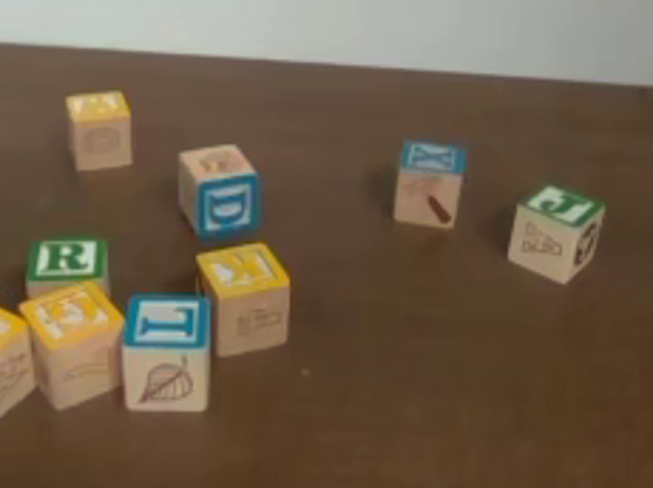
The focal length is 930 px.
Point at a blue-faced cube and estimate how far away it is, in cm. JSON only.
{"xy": [168, 319], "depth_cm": 34.0}
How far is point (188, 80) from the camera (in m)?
0.61
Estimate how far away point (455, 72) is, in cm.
63.6
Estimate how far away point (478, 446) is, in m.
0.33
